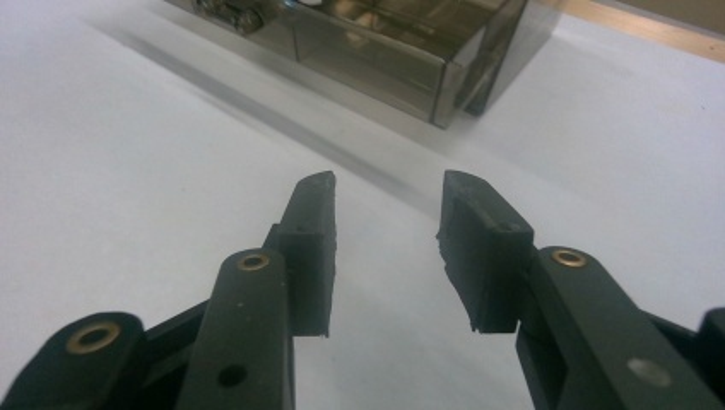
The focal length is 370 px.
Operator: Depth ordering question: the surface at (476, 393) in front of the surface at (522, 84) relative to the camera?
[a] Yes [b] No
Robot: a
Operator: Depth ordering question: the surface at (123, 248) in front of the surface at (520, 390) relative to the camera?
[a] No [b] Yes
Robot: a
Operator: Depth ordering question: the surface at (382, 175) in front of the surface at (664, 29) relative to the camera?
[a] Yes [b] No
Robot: a
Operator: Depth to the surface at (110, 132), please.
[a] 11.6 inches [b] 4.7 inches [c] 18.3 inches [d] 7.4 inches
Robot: d
